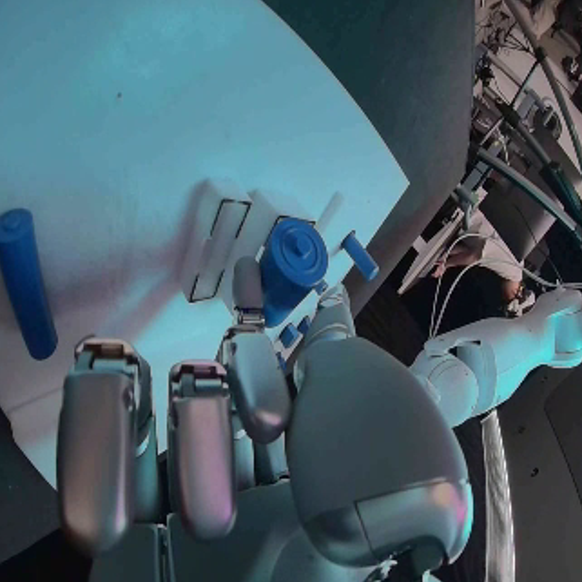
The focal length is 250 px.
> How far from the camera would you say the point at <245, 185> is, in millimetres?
roughly 122 mm
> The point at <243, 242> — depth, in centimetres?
roughly 12.9 cm
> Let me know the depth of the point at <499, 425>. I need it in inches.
roughly 75.5 in
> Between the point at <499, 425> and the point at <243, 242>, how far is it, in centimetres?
roughly 315.0 cm
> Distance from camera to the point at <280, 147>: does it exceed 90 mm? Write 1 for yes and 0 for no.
1
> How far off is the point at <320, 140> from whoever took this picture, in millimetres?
roughly 137 mm
